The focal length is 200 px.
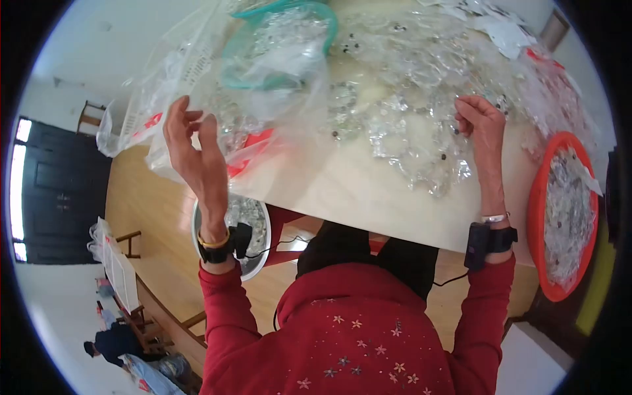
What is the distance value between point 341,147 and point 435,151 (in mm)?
157

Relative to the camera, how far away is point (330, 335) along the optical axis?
22.6 cm

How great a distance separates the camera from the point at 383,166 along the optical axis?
303 millimetres

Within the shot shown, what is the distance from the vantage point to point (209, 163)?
0.199 m

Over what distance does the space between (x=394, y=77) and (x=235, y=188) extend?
1.180 ft

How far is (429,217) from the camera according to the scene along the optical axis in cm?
28.2

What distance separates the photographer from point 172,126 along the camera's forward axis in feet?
0.552

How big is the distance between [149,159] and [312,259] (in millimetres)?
461

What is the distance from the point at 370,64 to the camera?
0.302 metres

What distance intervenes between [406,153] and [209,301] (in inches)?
15.79

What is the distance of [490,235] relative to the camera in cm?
19.7

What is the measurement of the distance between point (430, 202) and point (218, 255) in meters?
0.342

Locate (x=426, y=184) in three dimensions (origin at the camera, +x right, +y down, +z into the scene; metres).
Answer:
(0.174, -0.019, 0.281)

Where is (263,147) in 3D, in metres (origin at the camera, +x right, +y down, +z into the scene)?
(-0.079, -0.075, 0.298)

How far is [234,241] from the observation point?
30.1 cm

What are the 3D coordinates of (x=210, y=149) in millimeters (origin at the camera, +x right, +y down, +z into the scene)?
(-119, -53, 202)

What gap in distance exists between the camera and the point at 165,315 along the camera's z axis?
0.900 metres
